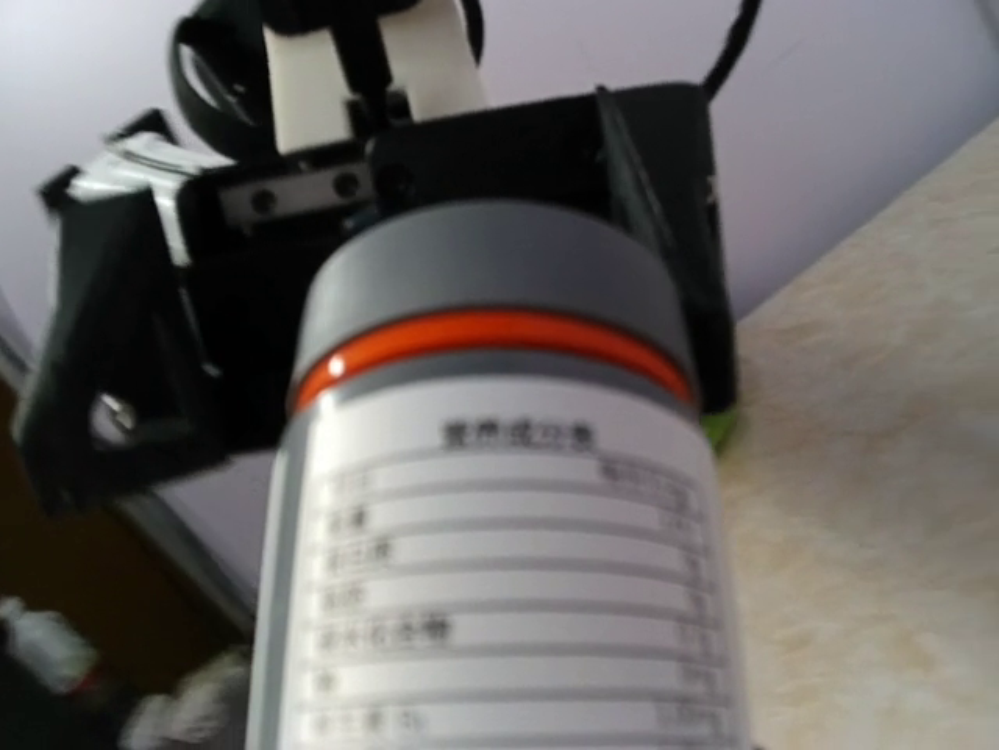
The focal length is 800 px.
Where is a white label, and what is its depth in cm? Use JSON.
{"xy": [511, 574], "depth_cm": 6.4}
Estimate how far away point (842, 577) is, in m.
0.42
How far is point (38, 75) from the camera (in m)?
0.68
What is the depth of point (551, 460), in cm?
6.9
